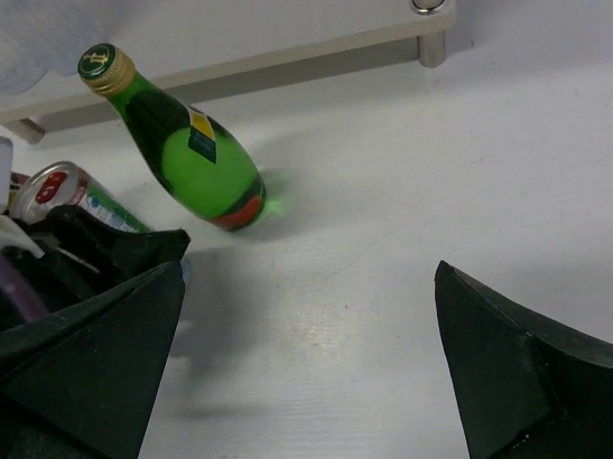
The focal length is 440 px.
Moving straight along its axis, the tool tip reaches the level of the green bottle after 142mm.
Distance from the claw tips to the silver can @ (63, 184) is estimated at 211mm.
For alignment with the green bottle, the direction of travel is left.
